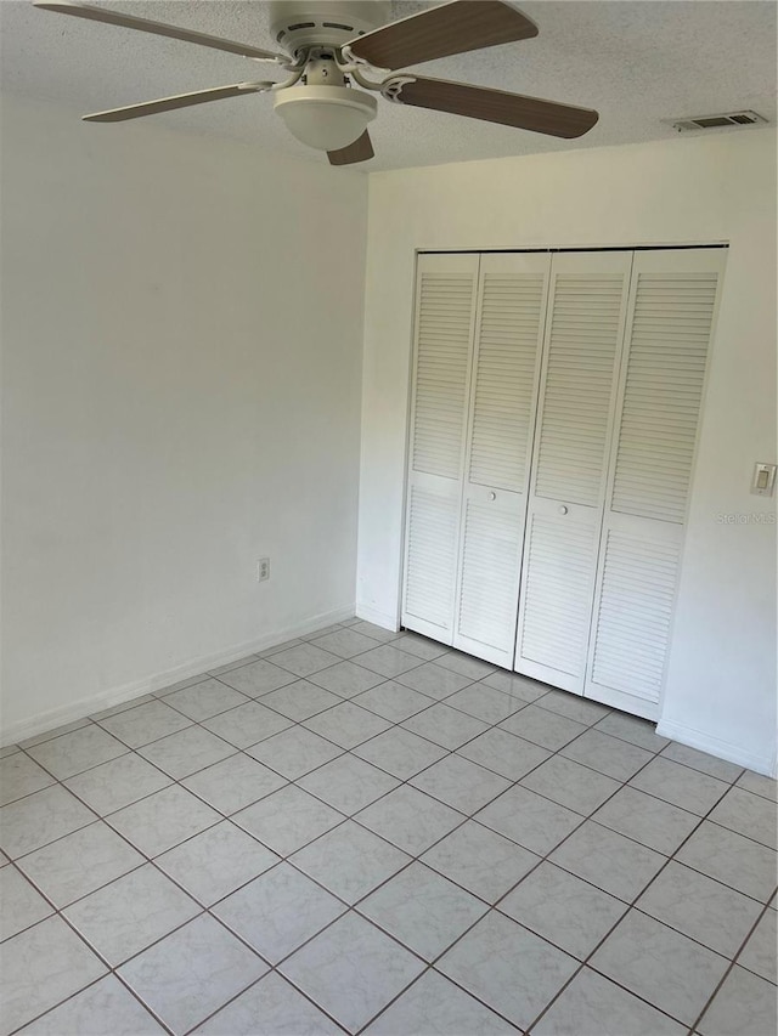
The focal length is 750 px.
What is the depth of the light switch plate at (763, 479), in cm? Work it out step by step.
Endpoints: (764, 463), (764, 496)
True size ~ 11.7 cm
Size in pixels = 496 - 463 = 33 px
Distance = focal length * true size / size in pixels = 750 * 11.7 / 33 = 265.9 cm
